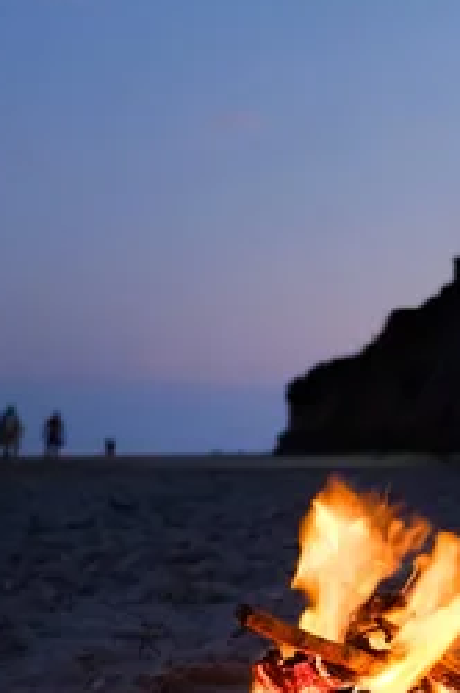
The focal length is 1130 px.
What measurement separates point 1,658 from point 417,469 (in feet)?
42.6

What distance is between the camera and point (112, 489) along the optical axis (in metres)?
13.5

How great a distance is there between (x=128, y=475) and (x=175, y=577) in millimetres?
7592

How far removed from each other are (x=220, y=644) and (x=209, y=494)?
20.5 ft

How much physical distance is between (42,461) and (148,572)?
11.9 m

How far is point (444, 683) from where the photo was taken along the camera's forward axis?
3.63 metres

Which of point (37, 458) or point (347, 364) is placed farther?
point (347, 364)

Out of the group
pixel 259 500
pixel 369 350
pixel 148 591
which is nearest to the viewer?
pixel 148 591

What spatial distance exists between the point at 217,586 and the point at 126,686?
2.39m

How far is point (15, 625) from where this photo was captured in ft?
23.2

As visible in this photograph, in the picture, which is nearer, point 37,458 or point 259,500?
point 259,500

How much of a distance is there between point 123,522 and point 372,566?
263 inches

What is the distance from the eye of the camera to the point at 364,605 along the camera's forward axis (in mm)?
4163

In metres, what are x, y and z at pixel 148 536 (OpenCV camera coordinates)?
(-0.69, 1.63, 9.90)

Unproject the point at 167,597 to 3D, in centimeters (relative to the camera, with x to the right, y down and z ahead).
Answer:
(-42, 172, 787)

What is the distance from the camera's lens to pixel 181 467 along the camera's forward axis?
18.6m

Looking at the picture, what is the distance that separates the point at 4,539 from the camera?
9781 millimetres

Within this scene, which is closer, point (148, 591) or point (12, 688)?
point (12, 688)

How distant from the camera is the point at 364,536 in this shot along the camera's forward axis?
4.22 metres

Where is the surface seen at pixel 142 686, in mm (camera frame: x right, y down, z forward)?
(-435, 1728, 5875)

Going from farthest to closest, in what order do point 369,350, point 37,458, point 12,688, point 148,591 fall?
1. point 369,350
2. point 37,458
3. point 148,591
4. point 12,688

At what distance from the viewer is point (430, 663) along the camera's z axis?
3.66m

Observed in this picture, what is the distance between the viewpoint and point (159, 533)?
397 inches
